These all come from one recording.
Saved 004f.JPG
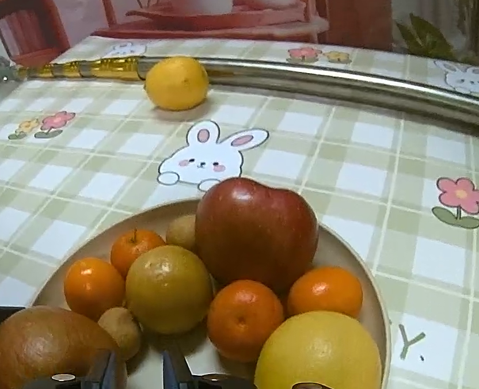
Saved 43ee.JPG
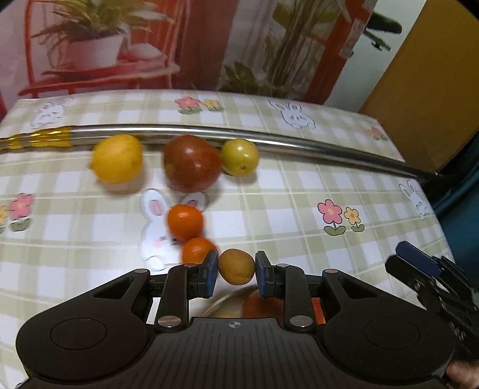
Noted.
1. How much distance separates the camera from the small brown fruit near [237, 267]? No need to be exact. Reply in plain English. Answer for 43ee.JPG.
Close to 136 millimeters.
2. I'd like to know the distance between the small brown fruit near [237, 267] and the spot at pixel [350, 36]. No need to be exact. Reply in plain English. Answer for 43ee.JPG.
723 millimeters
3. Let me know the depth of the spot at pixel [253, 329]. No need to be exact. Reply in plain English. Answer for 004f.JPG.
Depth: 192 millimeters.
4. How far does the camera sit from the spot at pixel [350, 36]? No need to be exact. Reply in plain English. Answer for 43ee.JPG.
Somewhere near 464 millimeters.
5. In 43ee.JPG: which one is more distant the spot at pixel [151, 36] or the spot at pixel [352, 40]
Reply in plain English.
It would be the spot at pixel [352, 40].
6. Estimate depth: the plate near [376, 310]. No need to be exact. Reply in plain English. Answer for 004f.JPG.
Approximately 202 millimeters.
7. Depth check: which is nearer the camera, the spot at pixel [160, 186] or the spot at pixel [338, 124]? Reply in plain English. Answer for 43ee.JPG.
The spot at pixel [160, 186] sits closer.
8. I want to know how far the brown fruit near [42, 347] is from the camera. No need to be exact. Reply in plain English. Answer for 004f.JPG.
About 127 millimeters.
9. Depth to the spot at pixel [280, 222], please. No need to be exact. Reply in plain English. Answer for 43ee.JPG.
The depth is 261 millimeters.
